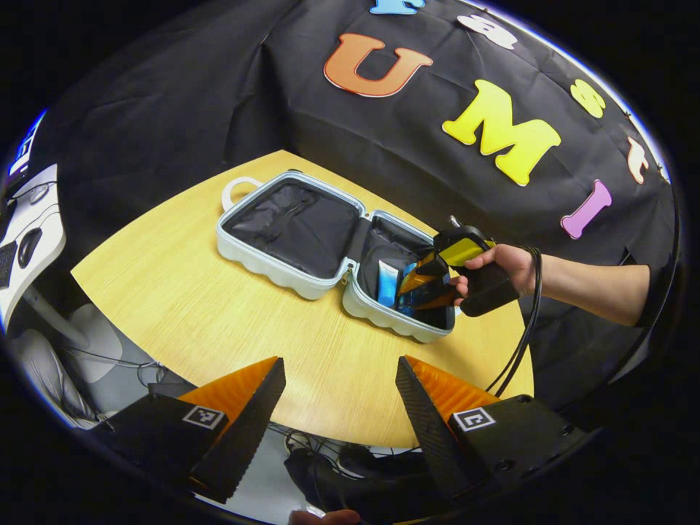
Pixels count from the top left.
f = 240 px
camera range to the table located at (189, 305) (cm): 24.9
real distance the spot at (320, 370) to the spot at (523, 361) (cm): 64.6
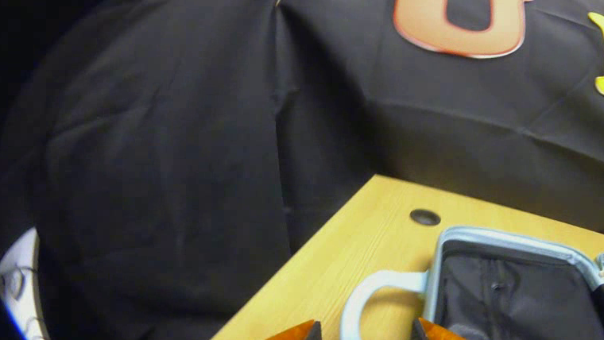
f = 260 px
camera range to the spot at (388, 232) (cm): 30.8
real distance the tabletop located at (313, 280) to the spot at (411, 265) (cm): 11.2
